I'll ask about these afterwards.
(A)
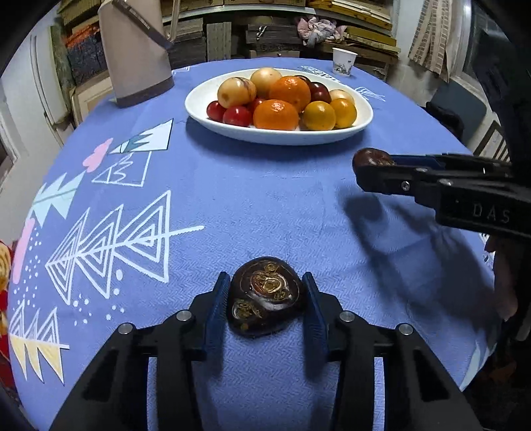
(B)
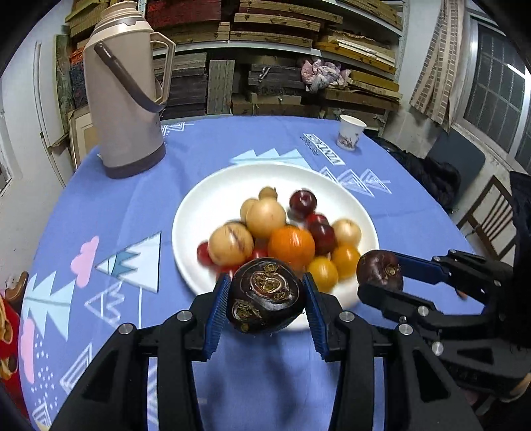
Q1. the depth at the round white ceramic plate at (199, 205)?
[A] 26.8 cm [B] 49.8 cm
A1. A

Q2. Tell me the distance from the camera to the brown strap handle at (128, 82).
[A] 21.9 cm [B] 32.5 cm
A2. A

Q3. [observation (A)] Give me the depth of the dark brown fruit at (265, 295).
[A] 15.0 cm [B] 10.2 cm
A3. B

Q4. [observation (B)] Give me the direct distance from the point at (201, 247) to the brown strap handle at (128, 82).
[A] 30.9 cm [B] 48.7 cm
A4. A

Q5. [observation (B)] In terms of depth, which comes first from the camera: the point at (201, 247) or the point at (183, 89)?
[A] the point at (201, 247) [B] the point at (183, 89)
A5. A

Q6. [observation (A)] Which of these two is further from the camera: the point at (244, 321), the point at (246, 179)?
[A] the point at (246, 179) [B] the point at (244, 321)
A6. A

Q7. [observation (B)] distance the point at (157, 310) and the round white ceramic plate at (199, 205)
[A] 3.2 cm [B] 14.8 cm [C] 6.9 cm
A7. B

